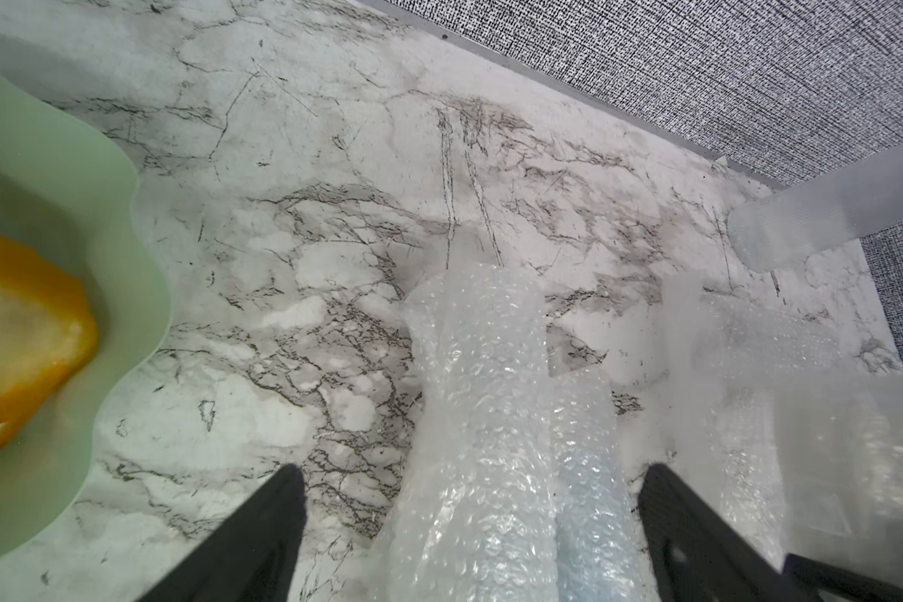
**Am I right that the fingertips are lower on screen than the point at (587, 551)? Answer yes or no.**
No.

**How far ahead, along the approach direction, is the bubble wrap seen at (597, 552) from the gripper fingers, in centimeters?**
Roughly 7.5 cm ahead of the tips.

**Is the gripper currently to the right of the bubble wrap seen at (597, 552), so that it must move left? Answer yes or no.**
No

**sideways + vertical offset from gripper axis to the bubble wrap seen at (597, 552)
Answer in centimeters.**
The gripper should go 7.8 cm to the right and 16.6 cm down.

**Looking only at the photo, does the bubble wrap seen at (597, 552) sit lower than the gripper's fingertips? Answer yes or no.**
Yes.

